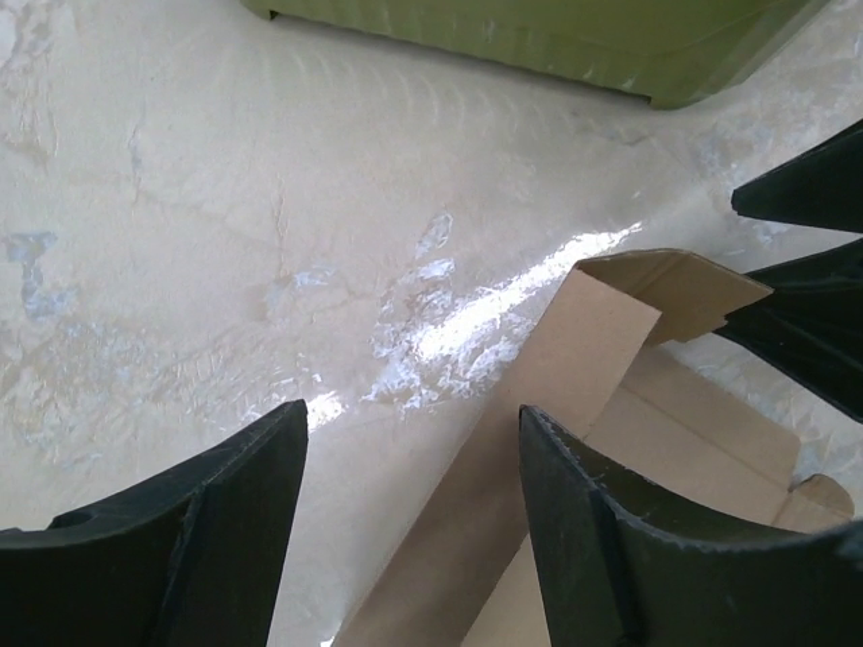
If you cut the photo in half but wanted to keep the part of the cardboard located at (639, 407), which half would you keep, left or right? Answer: Right.
To centre the box located at (672, 53) in view, should the wrist camera pan right or left? Answer: Right.
